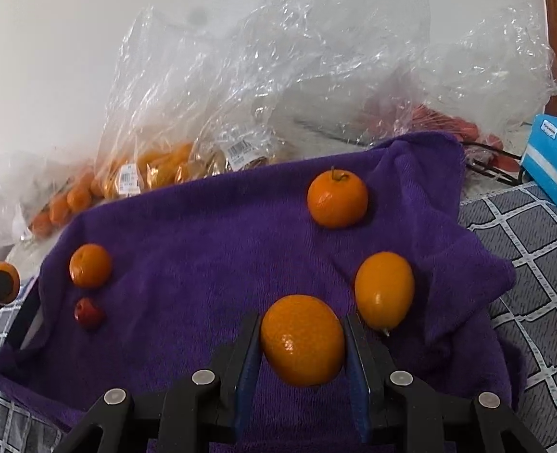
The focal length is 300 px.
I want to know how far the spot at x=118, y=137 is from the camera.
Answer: About 13.0 in
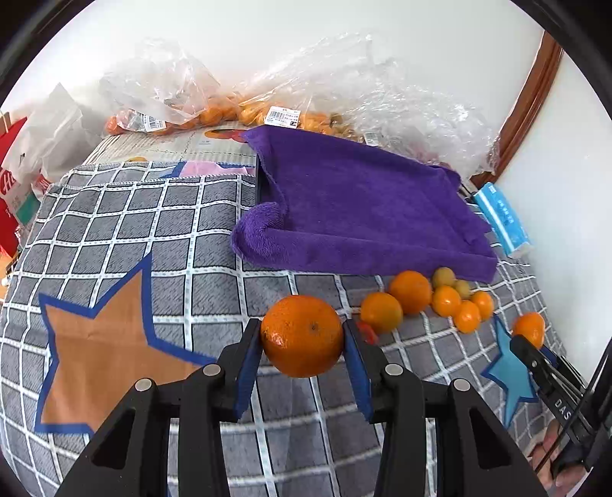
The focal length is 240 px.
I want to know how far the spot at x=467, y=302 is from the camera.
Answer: About 8.0 in
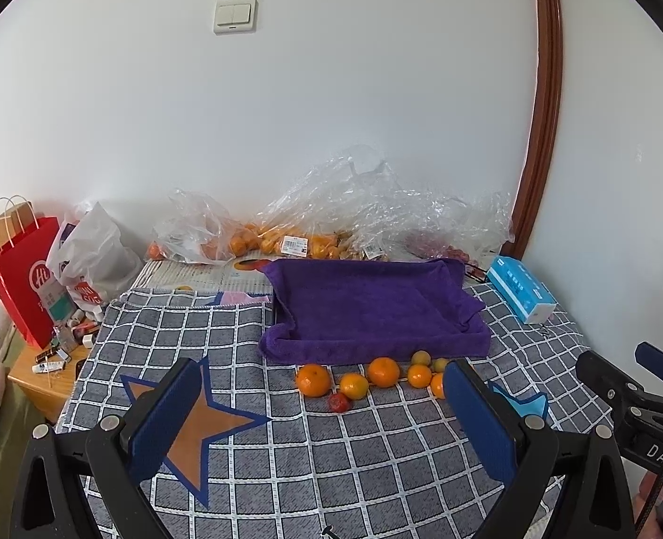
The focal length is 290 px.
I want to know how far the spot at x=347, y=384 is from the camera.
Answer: About 12.6 in
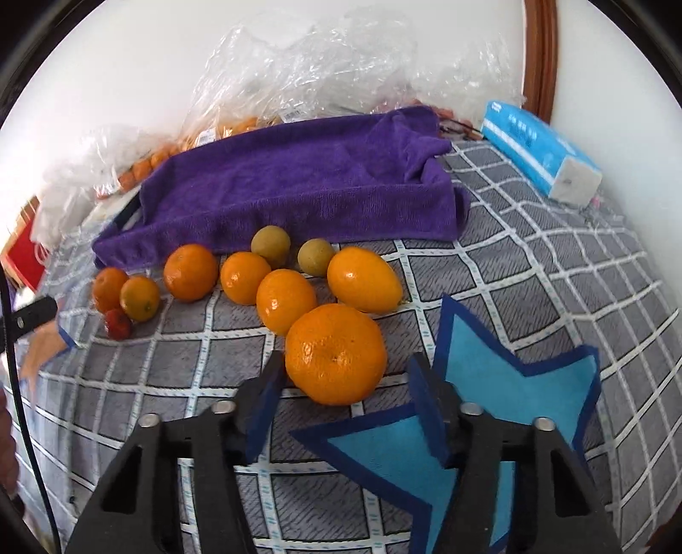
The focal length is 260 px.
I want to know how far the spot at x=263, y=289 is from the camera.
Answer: About 5.2 in
